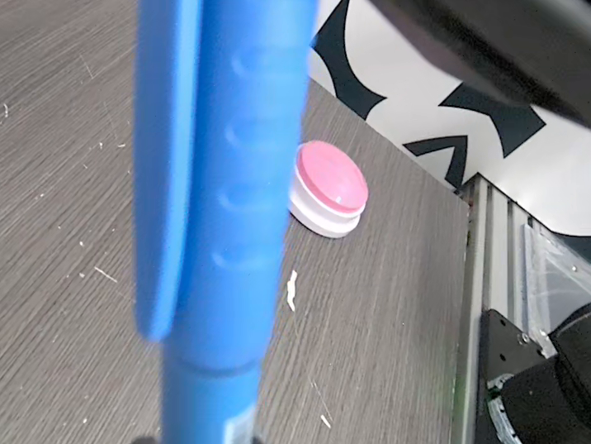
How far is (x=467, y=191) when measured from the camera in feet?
2.408

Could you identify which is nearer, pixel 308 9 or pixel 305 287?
pixel 308 9

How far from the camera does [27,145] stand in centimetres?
35.8

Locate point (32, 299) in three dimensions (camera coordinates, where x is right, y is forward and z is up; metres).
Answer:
(-0.154, 0.306, -0.042)

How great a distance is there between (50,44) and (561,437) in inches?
18.64

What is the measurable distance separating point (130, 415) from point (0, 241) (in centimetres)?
12.2

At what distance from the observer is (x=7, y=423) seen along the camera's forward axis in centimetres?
26.7

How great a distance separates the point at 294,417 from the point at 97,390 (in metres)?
0.132

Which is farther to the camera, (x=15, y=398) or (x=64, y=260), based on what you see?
(x=64, y=260)

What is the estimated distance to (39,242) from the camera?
326mm

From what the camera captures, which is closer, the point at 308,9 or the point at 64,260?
the point at 308,9

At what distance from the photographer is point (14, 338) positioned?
0.948 feet

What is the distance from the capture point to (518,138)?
69.6 centimetres

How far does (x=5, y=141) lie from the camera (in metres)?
0.348

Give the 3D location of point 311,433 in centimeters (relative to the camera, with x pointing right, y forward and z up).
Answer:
(0.6, 38.0, -12.5)

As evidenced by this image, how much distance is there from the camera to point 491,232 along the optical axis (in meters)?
0.665

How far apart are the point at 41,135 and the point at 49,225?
7.3 cm
